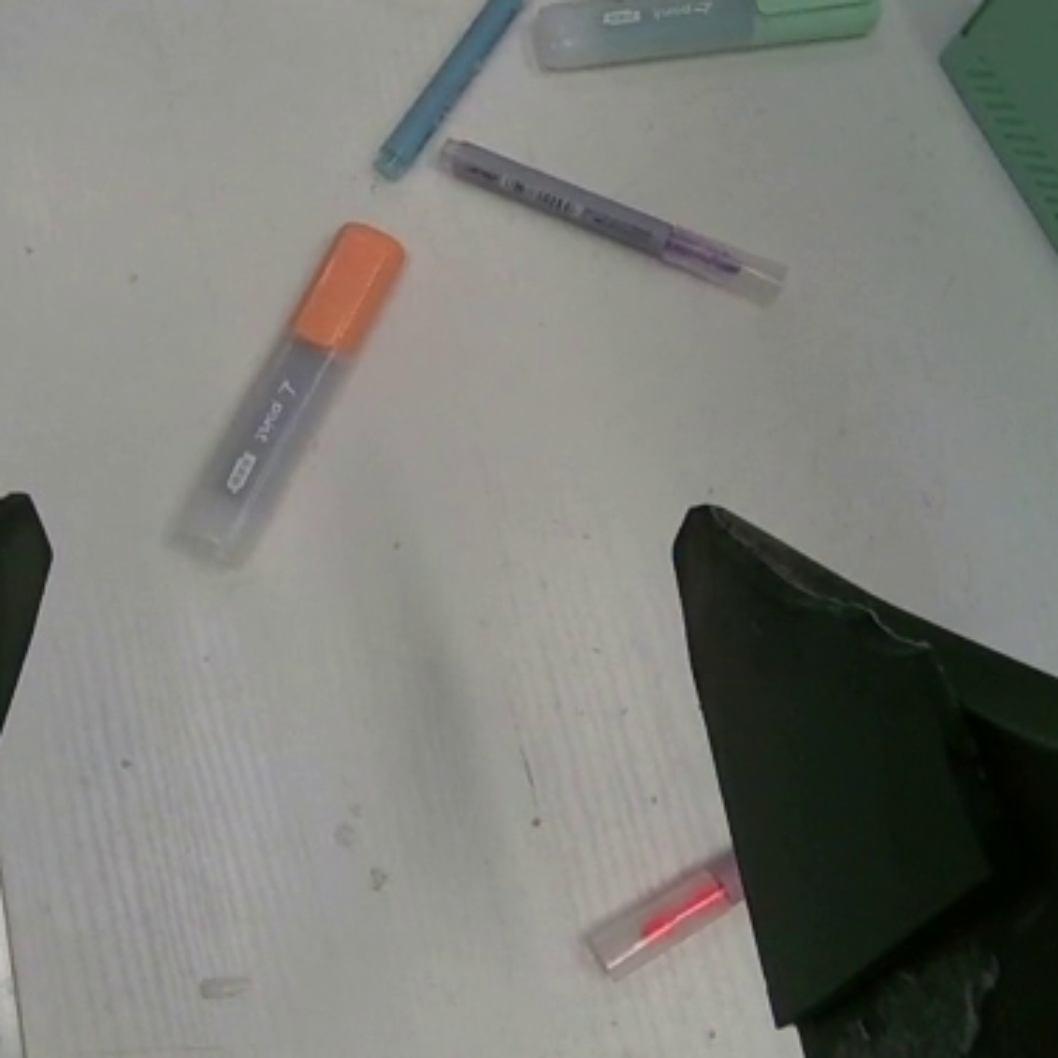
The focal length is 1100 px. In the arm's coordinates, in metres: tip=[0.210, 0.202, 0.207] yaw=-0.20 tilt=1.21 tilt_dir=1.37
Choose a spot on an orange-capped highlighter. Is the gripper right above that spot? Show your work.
Orange-capped highlighter: pixel (298, 391)
Where the gripper would land: (381, 663)
Offset right in the picture ≈ -0.027 m
Offset up in the picture ≈ 0.082 m
Picture right, in the arm's axes = (cos(yaw), sin(yaw)) = (cos(-0.20), sin(-0.20)) = (0.980, -0.199)
Picture up, in the arm's axes = (-sin(yaw), cos(yaw)) = (0.199, 0.980)
Move = offset right * picture right + offset up * picture up = -0.027 * (0.980, -0.199) + 0.082 * (0.199, 0.980) = (-0.010, 0.086) m
Target = tip + move = (0.210, 0.202) + (-0.010, 0.086) = (0.200, 0.288) m
Distance to move = sqrt((-0.010)^2 + 0.086^2) = 0.087 m
Lined up (within 0.02 m)? 0.087 >= 0.02, so no
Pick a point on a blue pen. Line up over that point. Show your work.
Blue pen: pixel (475, 46)
Where the gripper would land: (381, 663)
Offset right in the picture ≈ 0.030 m
Offset up in the picture ≈ 0.205 m
Picture right, in the arm's axes = (cos(yaw), sin(yaw)) = (cos(-0.20), sin(-0.20)) = (0.980, -0.199)
Picture up, in the arm's axes = (-sin(yaw), cos(yaw)) = (0.199, 0.980)
Move = offset right * picture right + offset up * picture up = 0.030 * (0.980, -0.199) + 0.205 * (0.199, 0.980) = (0.070, 0.195) m
Target = tip + move = (0.210, 0.202) + (0.070, 0.195) = (0.280, 0.397) m
Distance to move = sqrt(0.070^2 + 0.195^2) = 0.207 m
Lined up before the move (within 0.02 m)? 0.207 >= 0.02, so no
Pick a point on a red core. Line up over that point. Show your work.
Red core: pixel (663, 919)
Where the gripper would land: (381, 663)
Offset right in the picture ≈ 0.079 m
Offset up in the picture ≈ -0.071 m
Picture right, in the arm's axes = (cos(yaw), sin(yaw)) = (cos(-0.20), sin(-0.20)) = (0.980, -0.199)
Picture up, in the arm's axes = (-sin(yaw), cos(yaw)) = (0.199, 0.980)
Move = offset right * picture right + offset up * picture up = 0.079 * (0.980, -0.199) + (-0.071) * (0.199, 0.980) = (0.063, -0.085) m
Target = tip + move = (0.210, 0.202) + (0.063, -0.085) = (0.273, 0.117) m
Distance to move = sqrt(0.063^2 + (-0.085)^2) = 0.106 m
Lined up before the move (within 0.02 m)? 0.106 >= 0.02, so no
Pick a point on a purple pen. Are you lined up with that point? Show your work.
Purple pen: pixel (610, 217)
Where the gripper would land: (381, 663)
Offset right in the picture ≈ 0.073 m
Offset up in the picture ≈ 0.141 m
Picture right, in the arm's axes = (cos(yaw), sin(yaw)) = (cos(-0.20), sin(-0.20)) = (0.980, -0.199)
Picture up, in the arm's axes = (-sin(yaw), cos(yaw)) = (0.199, 0.980)
Move = offset right * picture right + offset up * picture up = 0.073 * (0.980, -0.199) + 0.141 * (0.199, 0.980) = (0.100, 0.124) m
Target = tip + move = (0.210, 0.202) + (0.100, 0.124) = (0.310, 0.326) m
Distance to move = sqrt(0.100^2 + 0.124^2) = 0.159 m
Lined up (within 0.02 m)? 0.159 >= 0.02, so no
